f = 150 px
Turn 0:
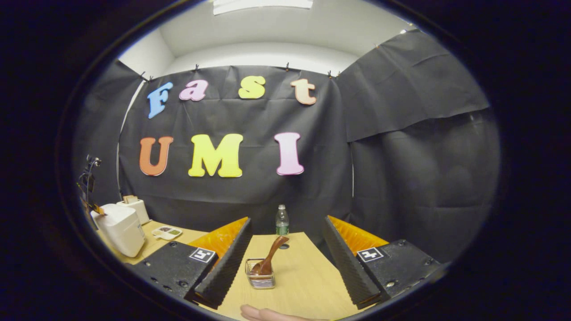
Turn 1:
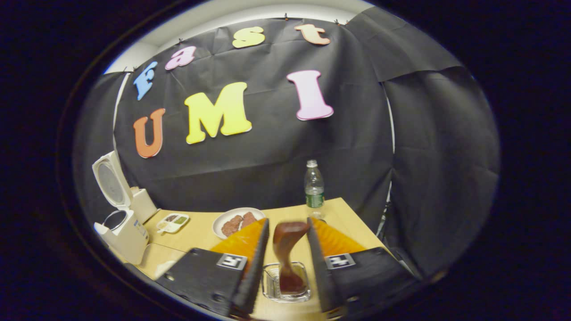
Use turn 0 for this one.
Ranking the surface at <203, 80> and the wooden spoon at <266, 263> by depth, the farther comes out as the surface at <203, 80>.
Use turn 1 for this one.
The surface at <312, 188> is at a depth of 0.452 meters.
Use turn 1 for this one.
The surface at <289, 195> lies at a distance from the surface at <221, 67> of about 0.870 meters.
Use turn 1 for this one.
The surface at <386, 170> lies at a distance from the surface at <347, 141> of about 0.326 meters.
